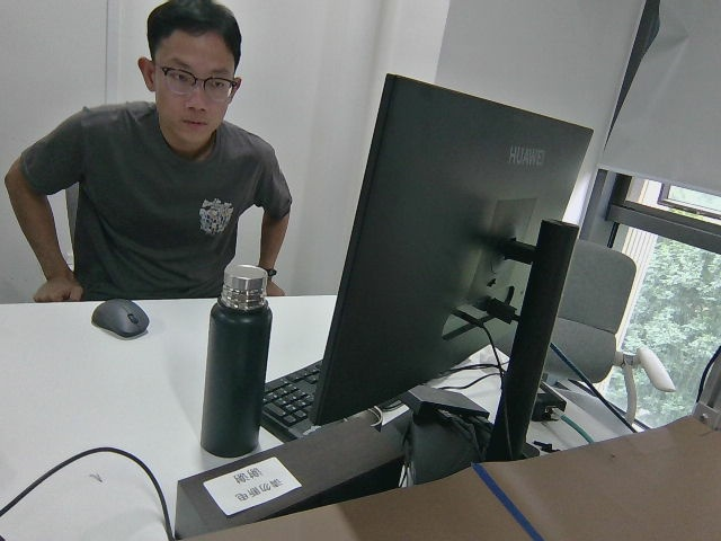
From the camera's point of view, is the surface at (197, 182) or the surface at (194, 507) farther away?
The surface at (197, 182).
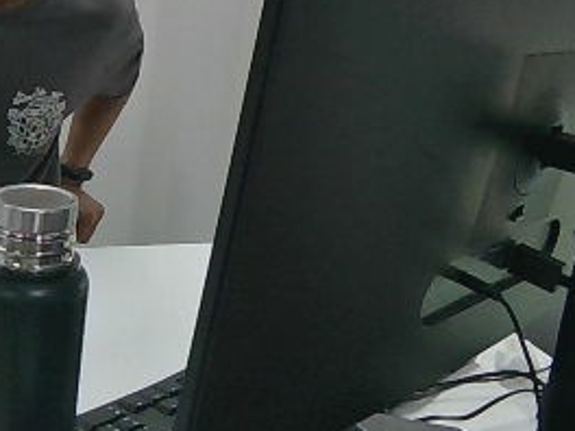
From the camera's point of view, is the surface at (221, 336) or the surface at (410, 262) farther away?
The surface at (410, 262).
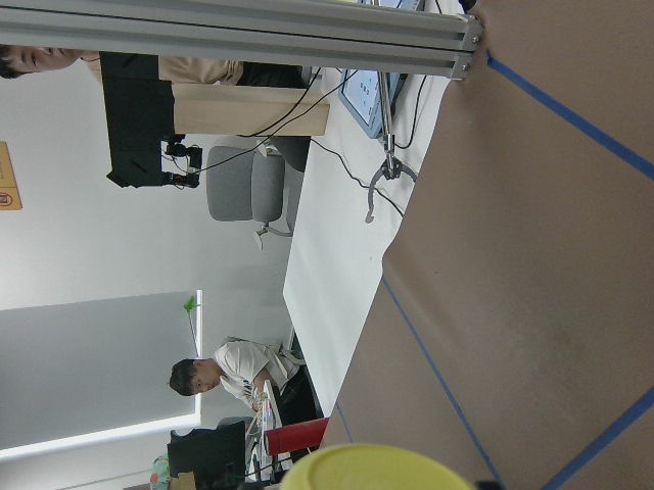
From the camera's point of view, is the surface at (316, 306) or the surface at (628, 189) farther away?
The surface at (316, 306).
